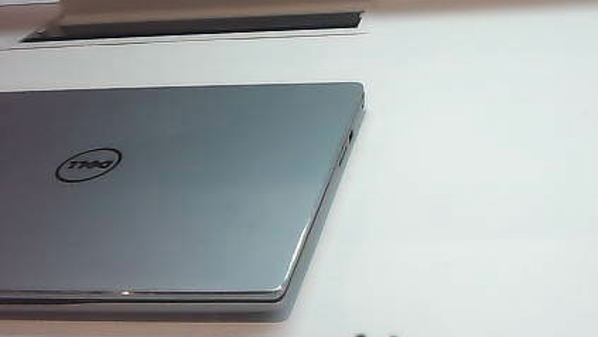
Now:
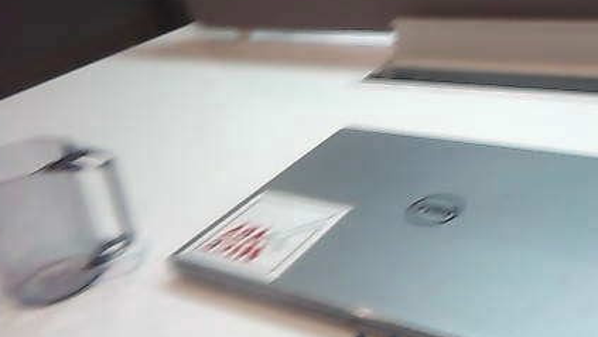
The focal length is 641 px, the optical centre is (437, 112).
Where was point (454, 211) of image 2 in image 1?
[112, 163]
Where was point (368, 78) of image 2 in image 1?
[26, 41]
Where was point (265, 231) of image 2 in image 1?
out of view
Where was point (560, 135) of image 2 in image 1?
[250, 72]
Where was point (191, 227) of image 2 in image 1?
out of view
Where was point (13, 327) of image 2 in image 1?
out of view
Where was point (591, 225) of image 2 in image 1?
[267, 150]
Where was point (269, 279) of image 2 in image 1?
out of view
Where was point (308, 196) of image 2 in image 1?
out of view
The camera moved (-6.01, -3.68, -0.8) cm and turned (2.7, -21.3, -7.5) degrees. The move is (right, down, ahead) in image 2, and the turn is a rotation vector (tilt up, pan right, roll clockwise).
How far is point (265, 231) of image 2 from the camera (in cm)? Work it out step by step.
Same point in image 1: out of view, so can't triangulate
Depth ≈ 47.9 cm
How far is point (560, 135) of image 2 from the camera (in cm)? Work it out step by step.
Same point in image 1: (250, 72)
Lens distortion: small
With the camera's turn undone = (250, 72) rotated by (-2.7, 21.3, 7.5) degrees = (498, 96)
Disparity in x = 498 - 560 = -62 px
Pixels from centre = 498 - 437 = 61 px
Depth = (focal length × move right - pixels from centre × move ahead) / disparity = (641 × (-6.01) - 61 × (-0.8)) / (-62) = (-3852.41 - (-48.8)) / (-62) = -3803.61 / (-62) = 61.3 cm
